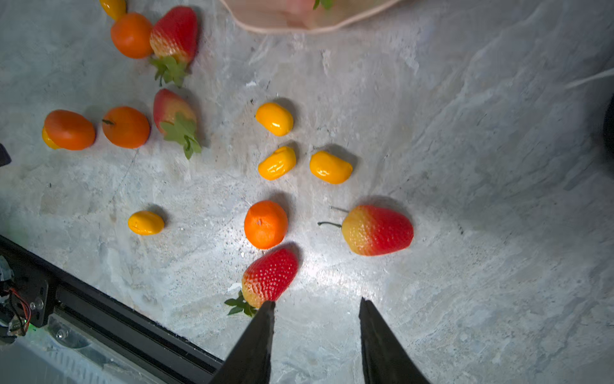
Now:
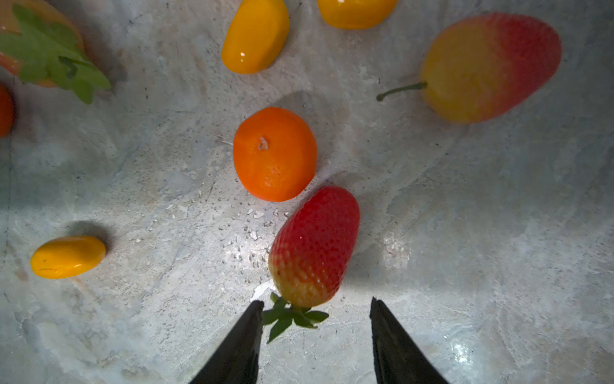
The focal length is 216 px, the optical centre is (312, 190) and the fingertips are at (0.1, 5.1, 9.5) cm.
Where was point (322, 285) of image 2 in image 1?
[261, 299]
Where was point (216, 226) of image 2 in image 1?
[225, 241]
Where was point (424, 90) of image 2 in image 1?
[340, 228]
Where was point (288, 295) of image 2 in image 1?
[246, 296]
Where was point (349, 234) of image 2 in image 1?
[286, 279]
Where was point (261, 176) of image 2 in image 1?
[254, 234]
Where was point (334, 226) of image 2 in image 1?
[279, 272]
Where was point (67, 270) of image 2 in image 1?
[143, 231]
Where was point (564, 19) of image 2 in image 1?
[427, 220]
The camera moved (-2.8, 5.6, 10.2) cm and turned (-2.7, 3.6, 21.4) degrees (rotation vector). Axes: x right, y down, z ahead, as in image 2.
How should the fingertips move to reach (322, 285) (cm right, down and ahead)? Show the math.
Match in image 1: (261, 299)
Lens distortion: small, but non-square pixels can throw off triangulation
Depth by eye ≈ 10.2 cm
Right of the camera ≈ 0.5 cm
Down from the camera ≈ 4.2 cm
From the fingertips = (right, down, depth) - fingertips = (0.5, 4.2, 10.2) - (0.1, 5.1, 9.5) = (0.4, -0.9, 0.7) cm
Would the fingertips close on that exact spot? maybe
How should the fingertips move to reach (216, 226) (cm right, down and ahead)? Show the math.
Match in image 1: (225, 241)
Lens distortion: small, but non-square pixels can throw off triangulation
Depth by eye ≈ 13.9 cm
Right of the camera = (x - centre x) × depth / focal length = (216 - 312) × 13.9 / 216 = -6.2 cm
Down from the camera = (y - centre y) × depth / focal length = (226 - 190) × 13.9 / 216 = 2.3 cm
From the fingertips = (right, down, depth) - fingertips = (-6.2, 2.3, 13.9) - (0.1, 5.1, 9.5) = (-6.3, -2.8, 4.4) cm
Would the fingertips close on that exact spot? no
